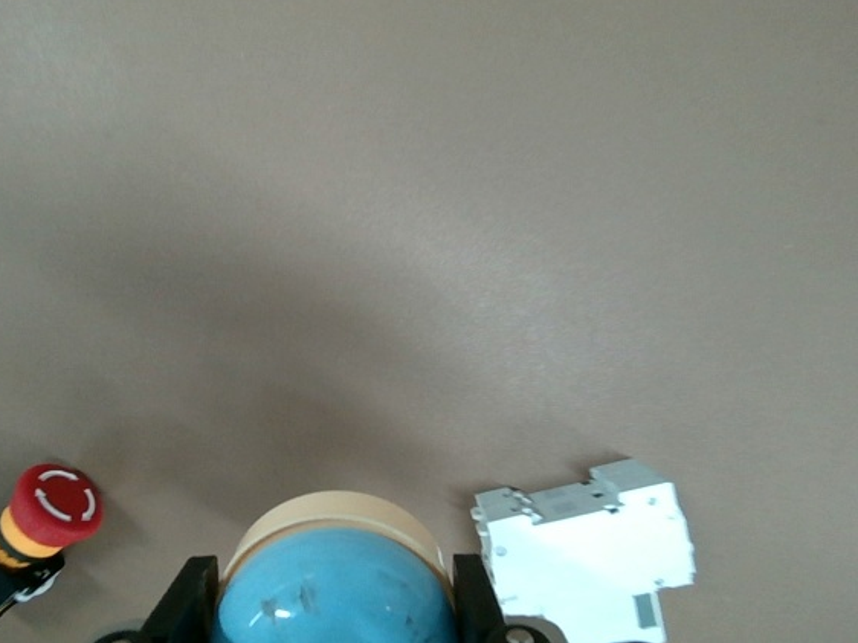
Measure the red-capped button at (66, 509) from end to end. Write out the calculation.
True span ~ 3.5 cm
Edges: (14, 492), (99, 520)
Apparent span = sqrt((99 - 14)**2 + (520 - 492)**2) = 89 px
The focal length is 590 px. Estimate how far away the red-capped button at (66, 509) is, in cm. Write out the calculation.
Depth = focal length * true span / apparent span = 590 * 3.5 / 89 = 23.2 cm
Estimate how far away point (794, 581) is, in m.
0.261
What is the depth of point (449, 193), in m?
0.247
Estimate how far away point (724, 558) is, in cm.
26.1
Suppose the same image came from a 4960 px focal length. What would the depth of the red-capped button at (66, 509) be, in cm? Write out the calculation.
Depth = focal length * true span / apparent span = 4960 * 3.5 / 89 = 195.1 cm
